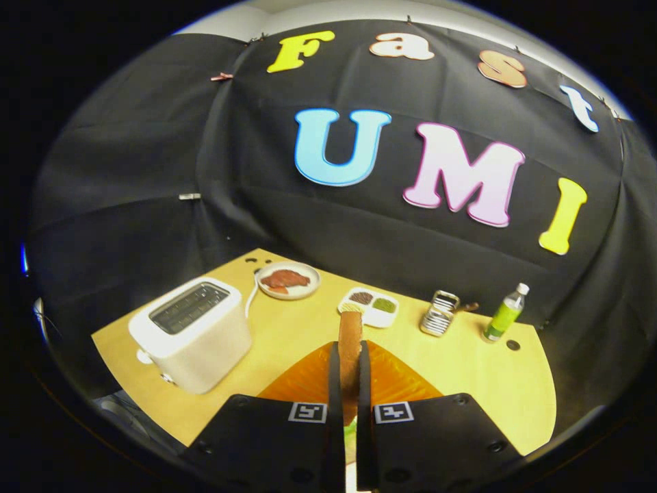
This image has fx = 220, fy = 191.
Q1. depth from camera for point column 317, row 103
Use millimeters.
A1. 645mm.

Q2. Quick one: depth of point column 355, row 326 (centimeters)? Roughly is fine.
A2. 14cm.

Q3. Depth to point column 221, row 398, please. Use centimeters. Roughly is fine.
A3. 27cm.

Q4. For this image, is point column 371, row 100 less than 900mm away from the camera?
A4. Yes.

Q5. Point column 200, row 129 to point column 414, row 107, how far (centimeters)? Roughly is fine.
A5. 93cm.

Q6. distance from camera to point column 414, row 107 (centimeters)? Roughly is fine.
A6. 53cm.

